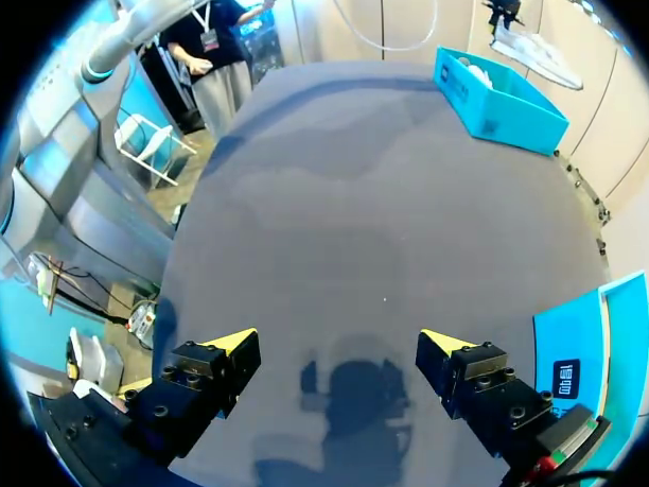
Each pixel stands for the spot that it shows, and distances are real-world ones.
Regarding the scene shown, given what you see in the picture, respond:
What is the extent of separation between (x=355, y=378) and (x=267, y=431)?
14.8 cm

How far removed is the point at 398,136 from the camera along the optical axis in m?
0.417

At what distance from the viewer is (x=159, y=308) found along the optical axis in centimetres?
32.1

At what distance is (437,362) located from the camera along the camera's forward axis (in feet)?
0.251

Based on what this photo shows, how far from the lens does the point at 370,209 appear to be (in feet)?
1.124

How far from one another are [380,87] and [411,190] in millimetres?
429

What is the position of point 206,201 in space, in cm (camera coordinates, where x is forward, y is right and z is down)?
(41.5, -24.8, -9.0)

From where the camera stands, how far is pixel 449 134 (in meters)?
0.408

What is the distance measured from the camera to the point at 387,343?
9.88 inches

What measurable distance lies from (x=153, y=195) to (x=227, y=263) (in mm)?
2202

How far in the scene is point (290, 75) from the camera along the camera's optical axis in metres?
0.681

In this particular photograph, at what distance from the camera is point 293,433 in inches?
8.31

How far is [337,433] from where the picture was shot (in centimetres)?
20.5

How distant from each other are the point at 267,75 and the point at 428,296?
0.985 meters

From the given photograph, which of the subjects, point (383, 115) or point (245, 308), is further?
point (383, 115)

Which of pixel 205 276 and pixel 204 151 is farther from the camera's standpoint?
pixel 204 151

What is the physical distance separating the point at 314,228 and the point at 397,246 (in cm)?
12.7

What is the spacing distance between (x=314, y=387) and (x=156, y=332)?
30.5 cm

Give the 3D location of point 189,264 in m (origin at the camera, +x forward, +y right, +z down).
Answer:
(0.351, -0.246, 0.036)

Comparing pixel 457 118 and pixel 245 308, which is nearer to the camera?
pixel 245 308

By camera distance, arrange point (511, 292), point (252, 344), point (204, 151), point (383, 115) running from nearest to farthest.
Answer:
point (252, 344) < point (511, 292) < point (383, 115) < point (204, 151)

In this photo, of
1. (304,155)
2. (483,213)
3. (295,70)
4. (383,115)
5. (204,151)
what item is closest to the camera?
(483,213)

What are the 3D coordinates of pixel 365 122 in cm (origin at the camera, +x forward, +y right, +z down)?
(45.4, 8.9, -27.9)
